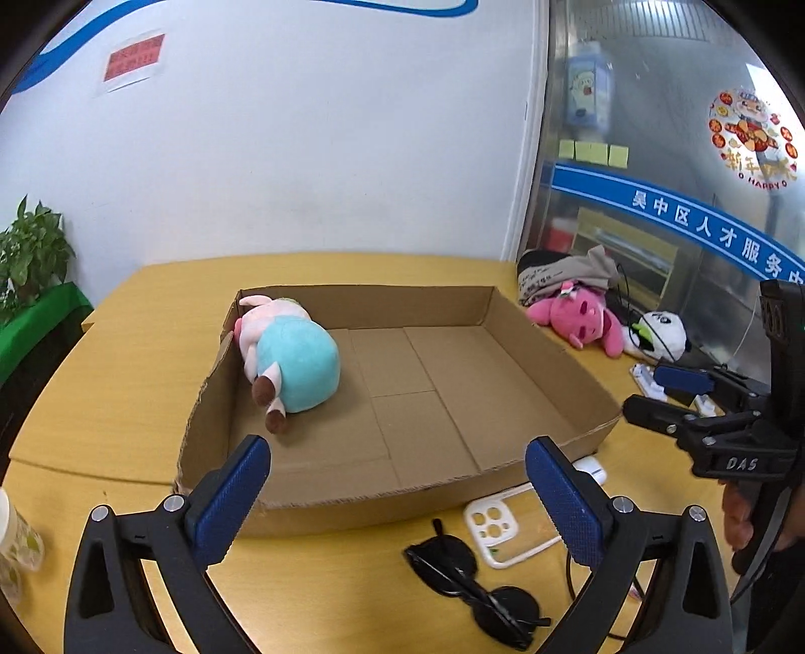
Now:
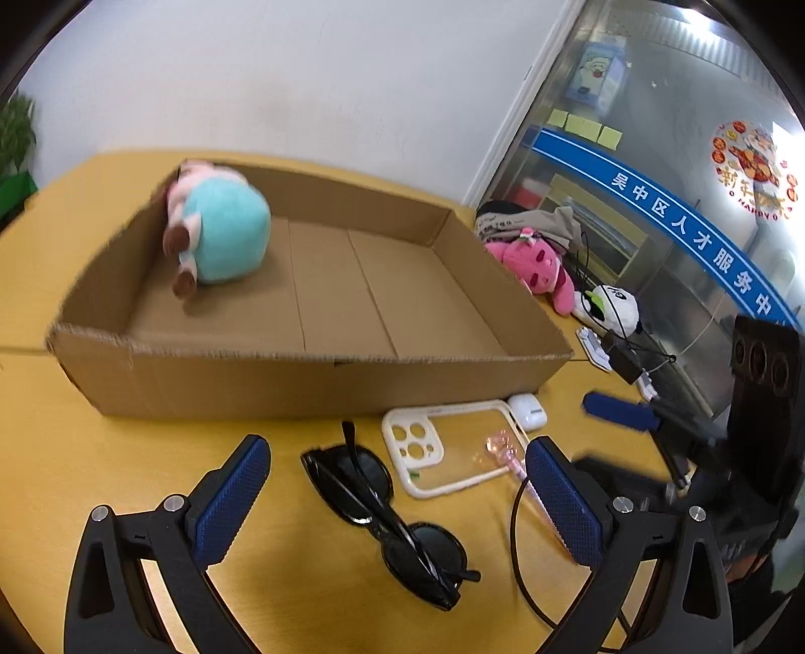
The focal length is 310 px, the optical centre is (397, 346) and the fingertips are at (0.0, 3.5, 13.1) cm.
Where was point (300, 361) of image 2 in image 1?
[398, 495]
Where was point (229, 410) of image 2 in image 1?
[340, 525]
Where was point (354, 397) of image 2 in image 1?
[439, 500]
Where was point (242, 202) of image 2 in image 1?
[311, 345]
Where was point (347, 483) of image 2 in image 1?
[439, 566]
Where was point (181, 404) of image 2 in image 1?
[302, 527]
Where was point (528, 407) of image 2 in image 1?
[588, 470]
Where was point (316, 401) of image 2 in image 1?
[410, 510]
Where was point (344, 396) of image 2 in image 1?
[431, 501]
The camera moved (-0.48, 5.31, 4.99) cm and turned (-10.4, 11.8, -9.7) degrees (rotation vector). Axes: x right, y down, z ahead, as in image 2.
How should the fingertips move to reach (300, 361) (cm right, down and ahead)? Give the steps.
In image 1: (398, 495)
Lens distortion: too large to triangulate
Depth ~ 15.9 cm
Right of the camera ~ -5.2 cm
Down from the camera ~ 0.8 cm
From the fingertips = (right, down, depth) - fingertips = (-5.2, 0.8, 15.9) - (0.0, 3.5, 13.1) = (-5.2, -2.7, 2.8) cm
Between the fingers? no
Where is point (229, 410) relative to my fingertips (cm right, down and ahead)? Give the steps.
In image 1: (340, 525)
Lens distortion: too large to triangulate
Depth ~ 18.3 cm
Right of the camera ~ -11.3 cm
Down from the camera ~ 4.3 cm
From the fingertips = (right, down, depth) - fingertips = (-11.3, 4.3, 18.3) - (0.0, 3.5, 13.1) = (-11.3, 0.8, 5.2) cm
Between the fingers? no
